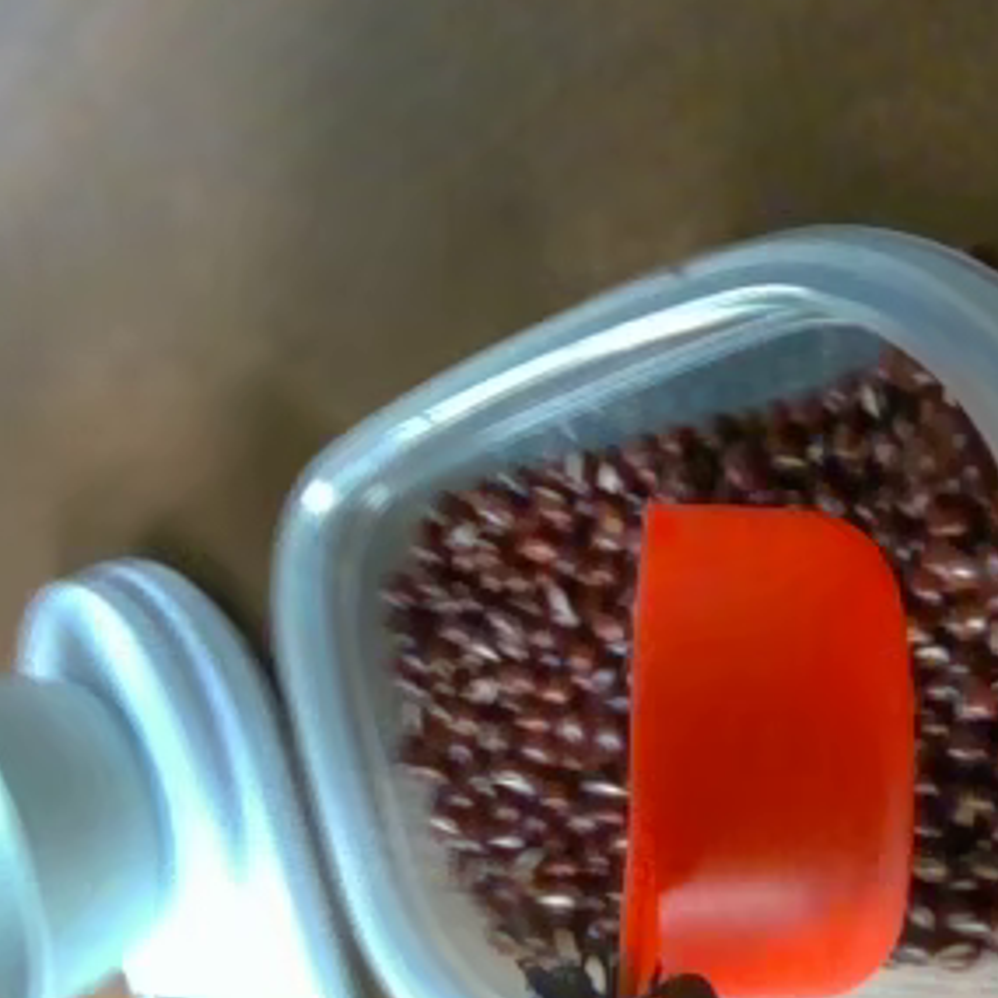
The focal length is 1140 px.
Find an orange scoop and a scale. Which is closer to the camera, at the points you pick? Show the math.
Orange scoop: at (768, 863), depth ≈ 11.4 cm
Scale: at (239, 964), depth ≈ 38.6 cm
Comparison: 11.4 < 38.6
Answer: orange scoop
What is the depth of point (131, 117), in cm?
37.7
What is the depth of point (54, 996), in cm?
33.9
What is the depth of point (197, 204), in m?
0.357
